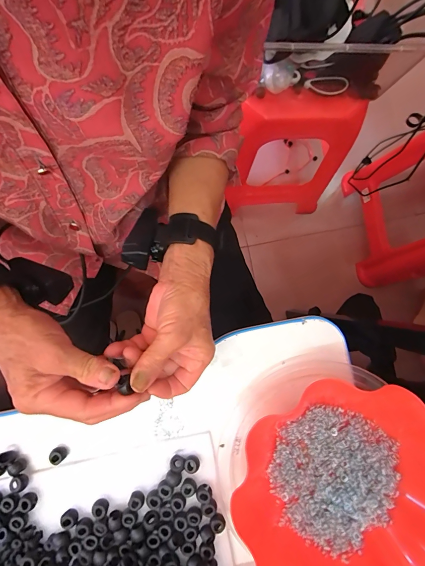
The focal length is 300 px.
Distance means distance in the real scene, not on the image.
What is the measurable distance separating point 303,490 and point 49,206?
41.3 cm

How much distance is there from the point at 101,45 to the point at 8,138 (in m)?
0.109

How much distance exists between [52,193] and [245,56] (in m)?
0.223

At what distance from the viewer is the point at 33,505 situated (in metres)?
0.331

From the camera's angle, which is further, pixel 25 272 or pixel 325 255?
pixel 325 255

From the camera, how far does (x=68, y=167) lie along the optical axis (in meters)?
0.283

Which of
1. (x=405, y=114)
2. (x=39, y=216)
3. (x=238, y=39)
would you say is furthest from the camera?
(x=405, y=114)

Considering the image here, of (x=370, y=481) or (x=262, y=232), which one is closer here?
(x=370, y=481)

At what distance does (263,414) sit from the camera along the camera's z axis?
0.350 meters

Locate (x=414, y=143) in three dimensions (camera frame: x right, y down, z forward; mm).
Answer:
(516, -355, 750)

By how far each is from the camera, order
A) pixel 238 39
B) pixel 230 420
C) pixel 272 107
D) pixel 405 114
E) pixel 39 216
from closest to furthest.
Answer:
pixel 238 39
pixel 39 216
pixel 230 420
pixel 272 107
pixel 405 114

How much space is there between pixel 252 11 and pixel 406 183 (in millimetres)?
1131

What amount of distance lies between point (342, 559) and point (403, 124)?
1.080m

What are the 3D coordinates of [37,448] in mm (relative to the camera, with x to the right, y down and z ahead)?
(-205, 194, 356)

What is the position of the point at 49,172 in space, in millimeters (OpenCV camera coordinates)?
(-148, -100, 275)

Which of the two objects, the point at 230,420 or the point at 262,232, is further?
the point at 262,232

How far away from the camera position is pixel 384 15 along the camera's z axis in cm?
49.1

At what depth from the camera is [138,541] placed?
32.2 cm

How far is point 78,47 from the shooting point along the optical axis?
0.172m

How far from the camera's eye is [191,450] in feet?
1.138

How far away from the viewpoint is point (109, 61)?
18.7cm

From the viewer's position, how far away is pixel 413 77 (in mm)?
837

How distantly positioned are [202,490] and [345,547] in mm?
163
